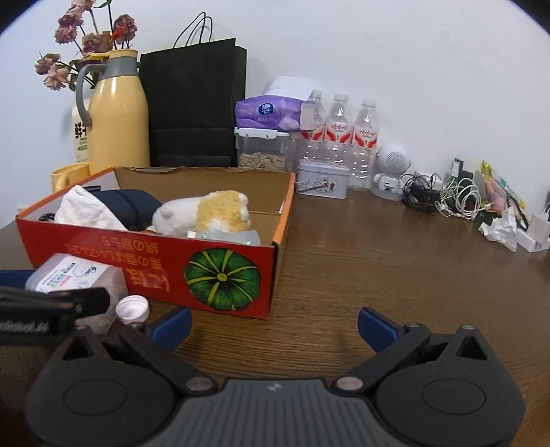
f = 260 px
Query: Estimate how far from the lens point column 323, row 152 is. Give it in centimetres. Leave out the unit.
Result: 54.9
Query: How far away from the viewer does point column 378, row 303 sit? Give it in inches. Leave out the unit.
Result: 9.1
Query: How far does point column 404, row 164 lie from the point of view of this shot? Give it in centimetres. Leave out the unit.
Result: 51.6
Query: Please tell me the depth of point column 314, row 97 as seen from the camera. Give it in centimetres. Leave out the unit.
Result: 48.2
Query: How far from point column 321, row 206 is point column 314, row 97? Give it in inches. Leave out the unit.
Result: 9.8
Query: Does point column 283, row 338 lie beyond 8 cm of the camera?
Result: Yes
